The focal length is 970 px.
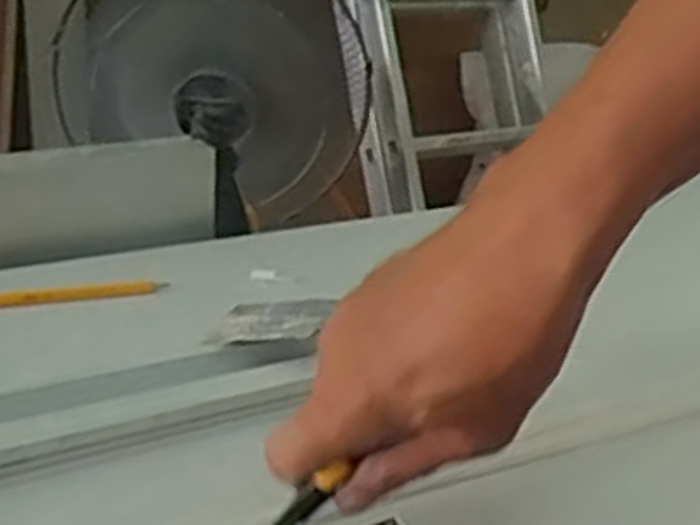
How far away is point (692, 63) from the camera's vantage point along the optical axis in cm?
33.5

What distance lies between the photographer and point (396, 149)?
1639 mm

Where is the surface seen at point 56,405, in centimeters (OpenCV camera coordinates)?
(-13.3, 6.5, 43.8)

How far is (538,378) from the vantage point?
1.125 feet

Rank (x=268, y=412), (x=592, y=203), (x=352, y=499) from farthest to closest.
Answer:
(x=268, y=412), (x=352, y=499), (x=592, y=203)

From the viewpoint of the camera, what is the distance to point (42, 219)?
2.092 ft

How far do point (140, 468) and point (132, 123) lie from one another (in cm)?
92.0

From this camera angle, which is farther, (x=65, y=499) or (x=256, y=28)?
(x=256, y=28)

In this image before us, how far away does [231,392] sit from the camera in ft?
1.521

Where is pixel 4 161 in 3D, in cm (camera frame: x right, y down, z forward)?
(-21.7, -6.3, 60.6)

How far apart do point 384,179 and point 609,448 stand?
1.229m

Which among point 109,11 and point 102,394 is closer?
point 102,394

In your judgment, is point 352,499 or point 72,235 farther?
point 72,235

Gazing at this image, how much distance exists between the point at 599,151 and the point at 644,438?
0.210m

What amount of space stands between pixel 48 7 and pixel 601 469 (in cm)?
144.0

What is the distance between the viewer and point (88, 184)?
0.646m

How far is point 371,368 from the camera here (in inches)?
13.36

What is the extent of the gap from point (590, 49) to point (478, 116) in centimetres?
33.3

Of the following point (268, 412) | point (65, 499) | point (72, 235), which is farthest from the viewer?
point (72, 235)

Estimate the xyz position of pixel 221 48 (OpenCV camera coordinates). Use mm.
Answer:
(-160, -267, 1206)

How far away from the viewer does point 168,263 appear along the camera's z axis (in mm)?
664

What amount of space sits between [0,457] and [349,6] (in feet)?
4.643

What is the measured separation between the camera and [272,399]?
465mm
